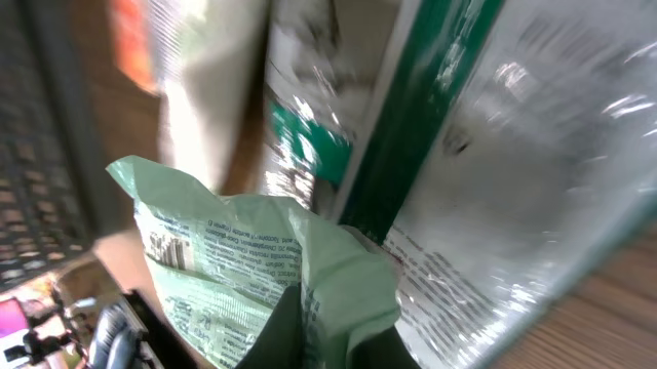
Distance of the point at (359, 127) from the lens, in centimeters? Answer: 11.6 centimeters
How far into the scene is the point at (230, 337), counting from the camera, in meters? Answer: 0.125 meters
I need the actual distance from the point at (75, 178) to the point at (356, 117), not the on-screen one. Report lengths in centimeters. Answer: 42.8 centimeters
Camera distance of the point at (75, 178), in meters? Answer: 0.403 meters
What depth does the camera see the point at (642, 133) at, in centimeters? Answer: 6.8 centimeters
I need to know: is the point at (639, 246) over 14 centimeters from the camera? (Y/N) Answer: N
